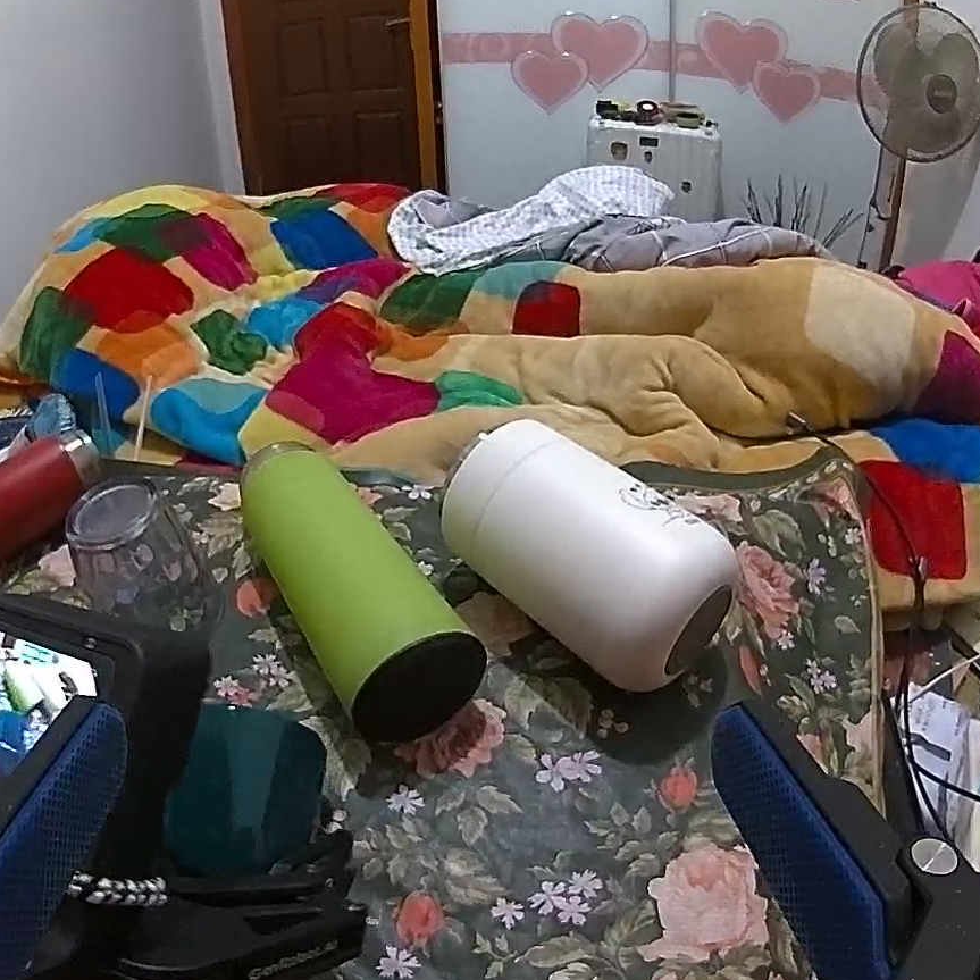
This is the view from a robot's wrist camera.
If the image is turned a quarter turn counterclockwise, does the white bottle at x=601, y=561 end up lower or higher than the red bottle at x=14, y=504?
Higher
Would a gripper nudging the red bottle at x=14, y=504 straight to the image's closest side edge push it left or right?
Left
